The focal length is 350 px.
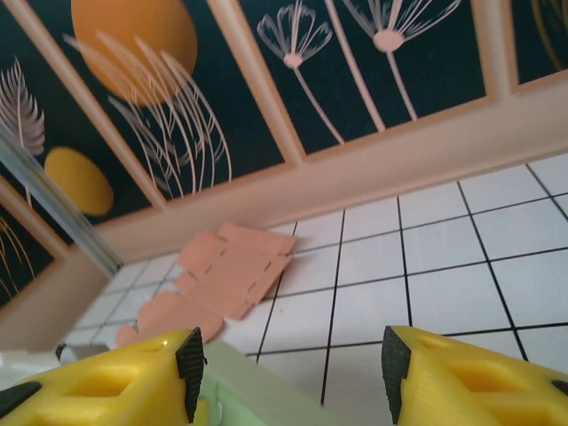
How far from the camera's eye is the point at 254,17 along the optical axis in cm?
54.4

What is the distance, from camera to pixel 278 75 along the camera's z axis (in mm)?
588

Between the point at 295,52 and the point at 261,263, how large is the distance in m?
0.36

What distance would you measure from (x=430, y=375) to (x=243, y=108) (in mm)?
621

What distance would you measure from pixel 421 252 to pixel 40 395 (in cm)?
49.1

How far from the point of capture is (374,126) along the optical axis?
1.976 feet

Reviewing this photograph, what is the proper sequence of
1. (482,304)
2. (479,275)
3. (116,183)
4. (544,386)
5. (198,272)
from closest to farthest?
(544,386)
(482,304)
(479,275)
(198,272)
(116,183)

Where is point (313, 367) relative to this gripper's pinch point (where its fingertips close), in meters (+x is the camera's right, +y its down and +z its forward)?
(0.033, 0.145, 0.321)

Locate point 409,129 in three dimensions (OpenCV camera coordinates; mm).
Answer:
(213, -149, 592)

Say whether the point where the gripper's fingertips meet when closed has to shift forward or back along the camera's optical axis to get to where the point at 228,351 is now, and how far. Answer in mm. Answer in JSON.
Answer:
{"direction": "forward", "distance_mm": 174}

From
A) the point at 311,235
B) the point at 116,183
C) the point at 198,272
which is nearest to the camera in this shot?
the point at 311,235

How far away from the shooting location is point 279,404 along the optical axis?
21.3cm

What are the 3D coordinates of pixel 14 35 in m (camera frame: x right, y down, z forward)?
(-0.499, -0.337, 0.646)

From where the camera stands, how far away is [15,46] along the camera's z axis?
0.66m

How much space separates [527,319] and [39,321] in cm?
89.5

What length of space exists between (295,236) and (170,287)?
0.29m

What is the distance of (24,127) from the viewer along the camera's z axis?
76.3 cm

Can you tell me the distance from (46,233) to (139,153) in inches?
12.99

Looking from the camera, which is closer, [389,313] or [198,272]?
[389,313]

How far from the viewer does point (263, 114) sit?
63.3 cm

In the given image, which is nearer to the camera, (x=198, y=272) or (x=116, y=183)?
(x=198, y=272)

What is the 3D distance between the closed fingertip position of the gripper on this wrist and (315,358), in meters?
0.36

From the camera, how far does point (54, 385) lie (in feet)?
0.21

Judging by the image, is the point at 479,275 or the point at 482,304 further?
the point at 479,275

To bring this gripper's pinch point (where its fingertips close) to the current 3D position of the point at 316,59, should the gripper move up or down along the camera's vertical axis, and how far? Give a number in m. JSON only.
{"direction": "up", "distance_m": 0.287}

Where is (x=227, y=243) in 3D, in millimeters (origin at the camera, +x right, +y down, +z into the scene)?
(-116, 56, 728)

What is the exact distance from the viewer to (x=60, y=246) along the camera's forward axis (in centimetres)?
85.4
